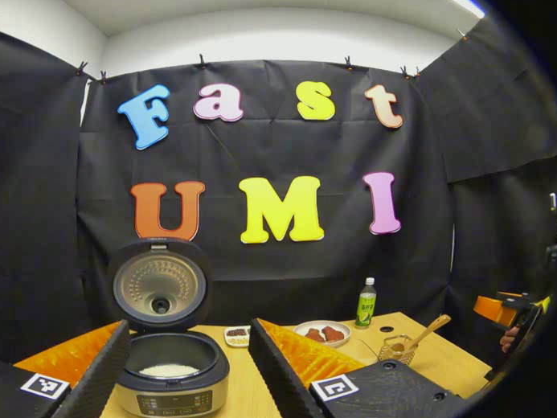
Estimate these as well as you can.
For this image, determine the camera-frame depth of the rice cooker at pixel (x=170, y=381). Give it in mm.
It's about 283mm away.

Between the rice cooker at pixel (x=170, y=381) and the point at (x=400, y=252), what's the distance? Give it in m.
About 1.079m.

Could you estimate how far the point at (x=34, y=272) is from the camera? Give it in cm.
Its depth is about 58.5cm.

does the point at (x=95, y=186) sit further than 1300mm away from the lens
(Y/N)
N.

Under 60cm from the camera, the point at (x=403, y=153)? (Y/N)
N.

